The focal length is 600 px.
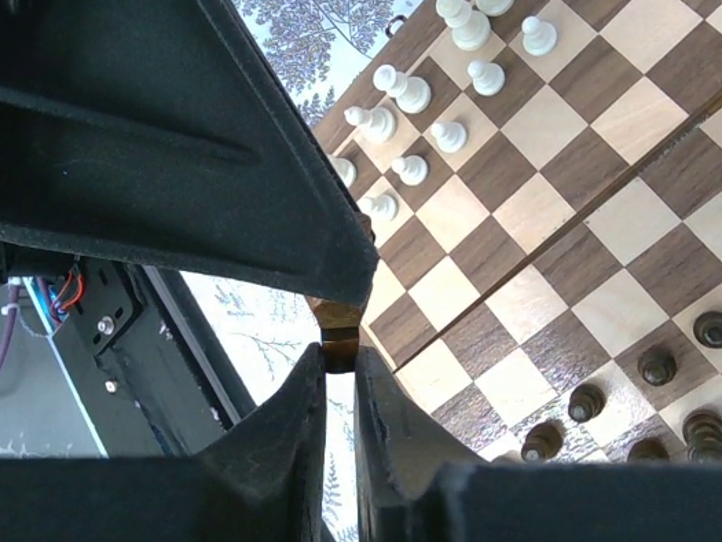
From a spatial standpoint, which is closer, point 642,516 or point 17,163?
point 642,516

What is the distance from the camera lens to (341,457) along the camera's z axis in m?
0.103

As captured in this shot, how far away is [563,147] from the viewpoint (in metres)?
0.287

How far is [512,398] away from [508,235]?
8.1cm

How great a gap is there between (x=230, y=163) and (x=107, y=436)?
0.435 meters

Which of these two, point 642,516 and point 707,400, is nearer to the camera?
point 642,516

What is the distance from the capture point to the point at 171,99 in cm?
10.8

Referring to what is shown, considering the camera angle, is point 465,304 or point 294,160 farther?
point 465,304

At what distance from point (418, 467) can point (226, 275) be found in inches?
2.43

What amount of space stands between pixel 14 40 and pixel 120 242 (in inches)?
1.47

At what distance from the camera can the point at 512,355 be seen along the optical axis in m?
0.297

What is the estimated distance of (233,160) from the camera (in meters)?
0.113

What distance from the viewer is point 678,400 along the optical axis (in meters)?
0.263

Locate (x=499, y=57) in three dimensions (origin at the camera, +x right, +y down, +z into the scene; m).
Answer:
(0.070, -0.108, 0.303)

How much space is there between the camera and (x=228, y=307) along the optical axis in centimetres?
41.9

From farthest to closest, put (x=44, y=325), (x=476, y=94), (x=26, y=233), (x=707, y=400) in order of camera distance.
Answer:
(x=44, y=325)
(x=476, y=94)
(x=707, y=400)
(x=26, y=233)

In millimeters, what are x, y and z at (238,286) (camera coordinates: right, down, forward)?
(-86, 11, 415)

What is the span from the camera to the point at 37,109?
0.097 m

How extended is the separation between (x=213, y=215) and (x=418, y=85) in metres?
0.227

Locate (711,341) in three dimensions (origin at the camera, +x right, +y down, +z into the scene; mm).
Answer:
(147, 30, 250)

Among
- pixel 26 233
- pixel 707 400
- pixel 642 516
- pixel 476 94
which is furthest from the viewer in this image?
pixel 476 94

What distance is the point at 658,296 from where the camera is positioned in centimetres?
26.7
